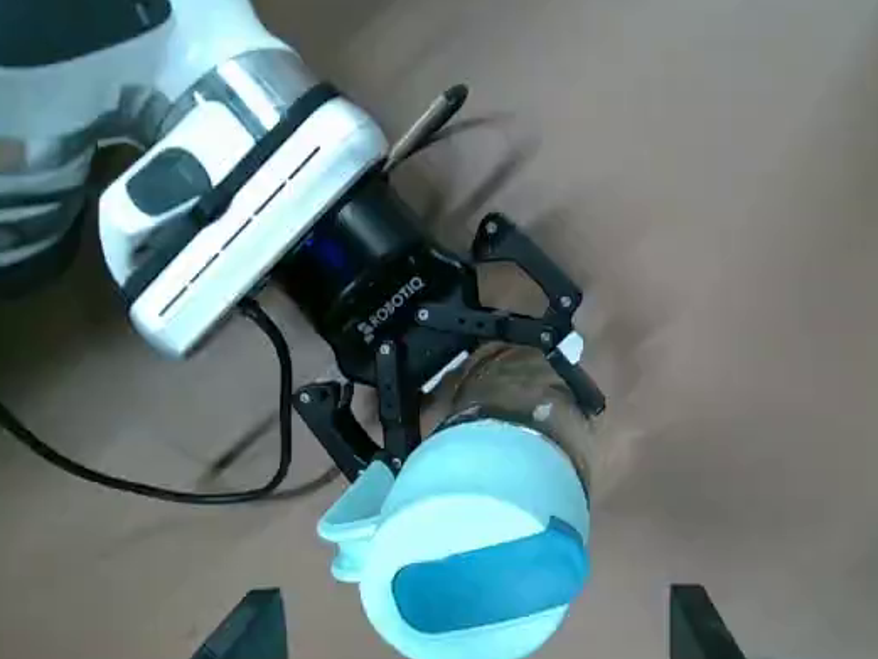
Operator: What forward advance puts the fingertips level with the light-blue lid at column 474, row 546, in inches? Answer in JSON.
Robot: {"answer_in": 0.8}
